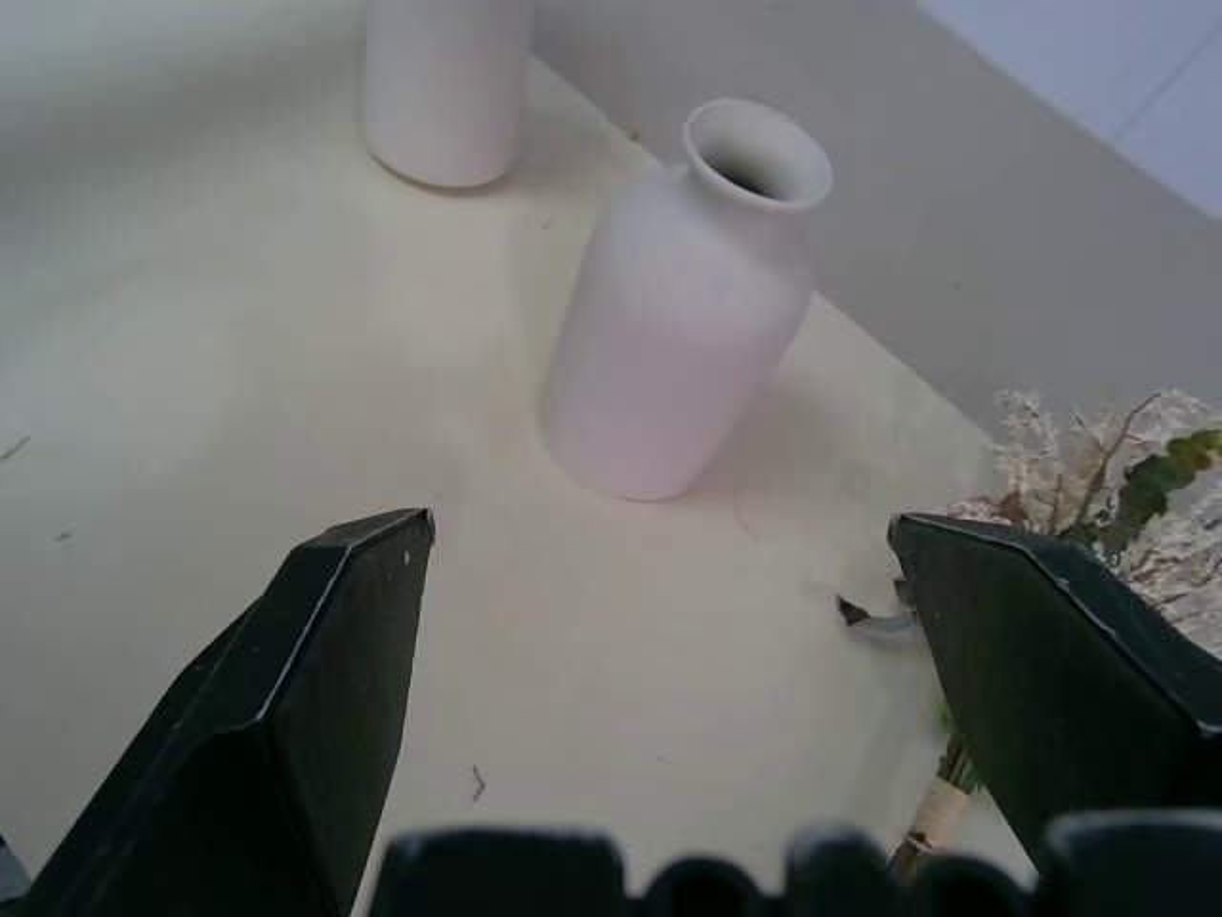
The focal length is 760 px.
Tip to tip, the squat white vase measures about 15.4 centimeters.
In terms of distance to the camera, between the dried spray and the squat white vase the larger belongs to the dried spray.
Side to side, the width of the squat white vase is about 7.4 centimeters.
The distance separating the dried spray and the squat white vase is roughly 19.4 centimeters.
